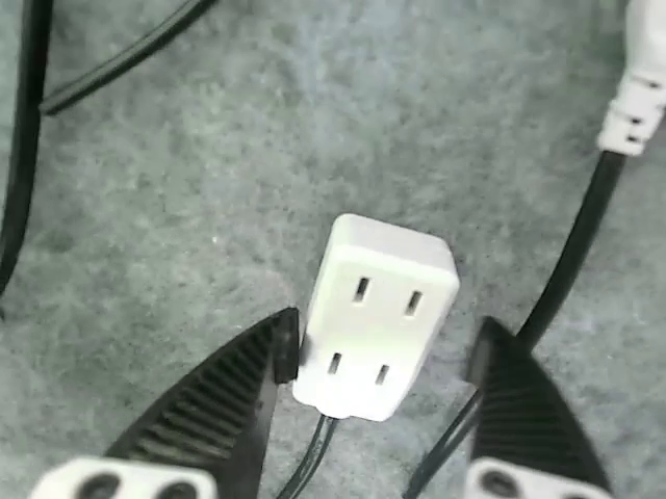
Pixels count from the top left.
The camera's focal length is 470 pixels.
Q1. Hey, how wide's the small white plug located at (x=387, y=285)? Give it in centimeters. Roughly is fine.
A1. 3 cm

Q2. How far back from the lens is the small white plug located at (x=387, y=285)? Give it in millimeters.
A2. 110 mm

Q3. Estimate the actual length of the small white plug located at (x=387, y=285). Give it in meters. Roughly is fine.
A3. 0.05 m

